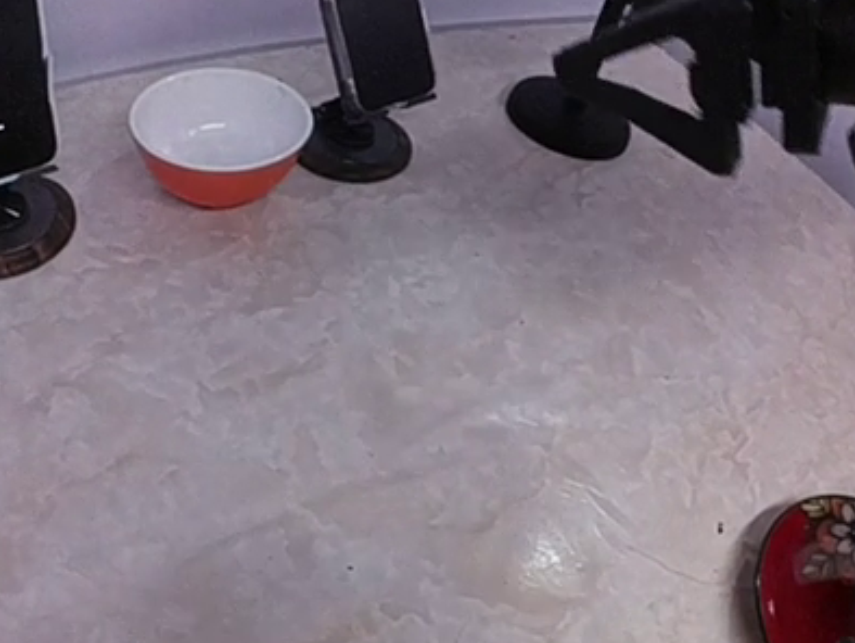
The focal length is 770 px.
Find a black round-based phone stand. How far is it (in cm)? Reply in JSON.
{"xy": [547, 116], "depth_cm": 63.8}
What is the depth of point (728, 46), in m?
0.25
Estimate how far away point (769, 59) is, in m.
0.25
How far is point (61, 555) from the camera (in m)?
0.29
